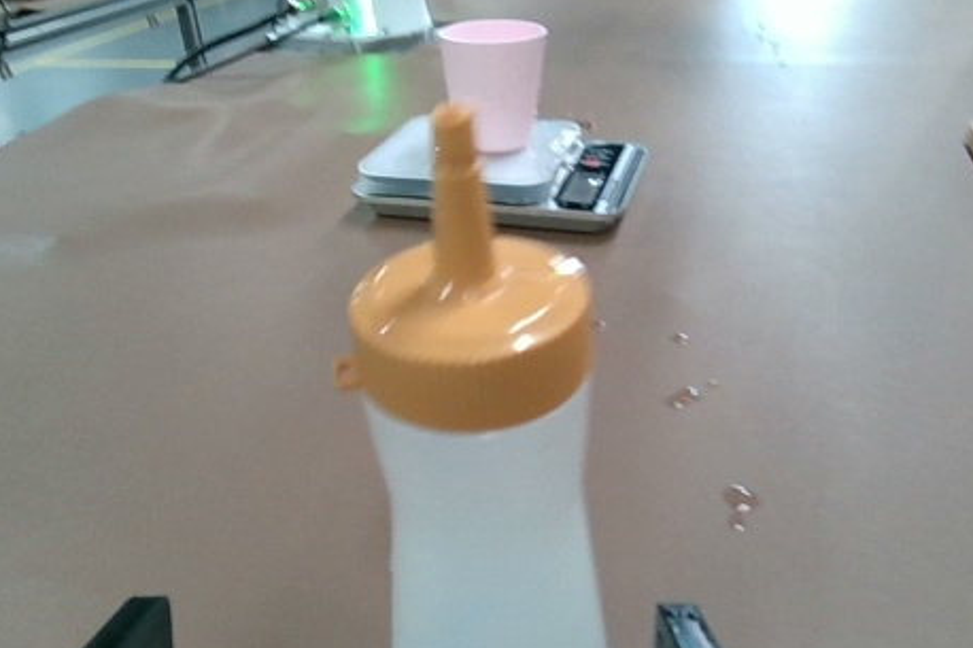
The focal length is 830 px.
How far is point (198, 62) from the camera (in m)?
1.052
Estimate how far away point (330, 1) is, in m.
1.085
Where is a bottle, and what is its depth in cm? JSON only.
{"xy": [472, 326], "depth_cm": 16.5}
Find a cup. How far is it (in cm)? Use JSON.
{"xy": [491, 56], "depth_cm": 56.0}
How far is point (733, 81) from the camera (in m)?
0.878
